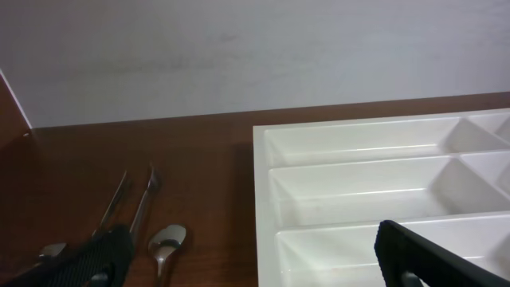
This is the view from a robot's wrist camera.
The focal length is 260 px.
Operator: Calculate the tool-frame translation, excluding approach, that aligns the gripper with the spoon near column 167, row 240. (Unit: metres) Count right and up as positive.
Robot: -0.104, -0.164
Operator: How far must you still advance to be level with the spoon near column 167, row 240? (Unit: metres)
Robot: 0.153
